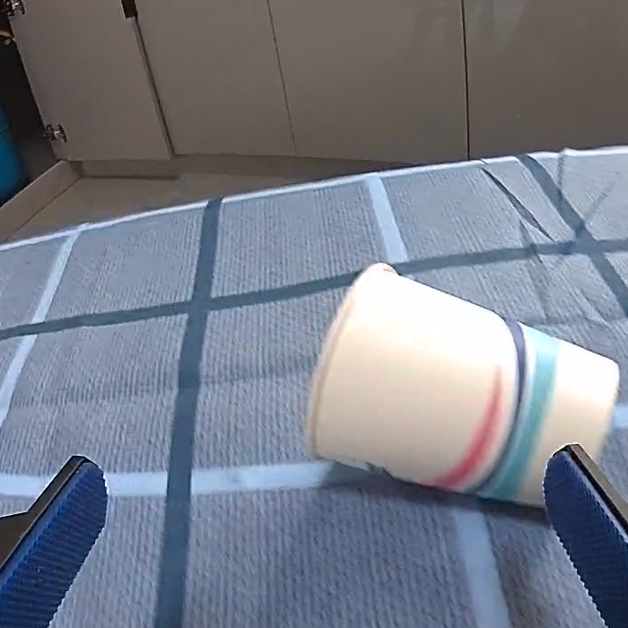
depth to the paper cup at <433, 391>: 15.6 centimetres
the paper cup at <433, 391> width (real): 5.7 centimetres
